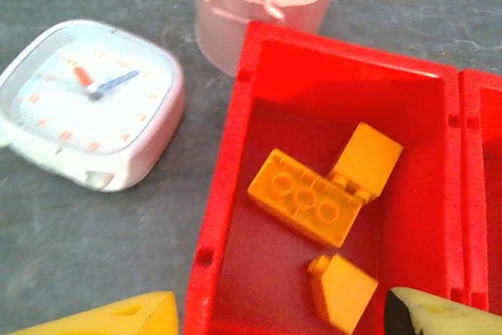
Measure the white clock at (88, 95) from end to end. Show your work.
True span ≈ 9.4 cm
Edge pixels: (54, 172), (119, 29)
Span in pixels = √((119 - 54)² + (172 - 29)²) = 157 px
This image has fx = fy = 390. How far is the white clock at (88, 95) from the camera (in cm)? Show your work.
Distance = focal length × true span / span in pixels = 390 × 9.4 / 157 = 23.4 cm
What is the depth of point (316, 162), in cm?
26.5
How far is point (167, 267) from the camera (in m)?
0.23
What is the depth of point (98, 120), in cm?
22.1
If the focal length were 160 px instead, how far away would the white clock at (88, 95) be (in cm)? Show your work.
Distance = focal length × true span / span in pixels = 160 × 9.4 / 157 = 9.6 cm
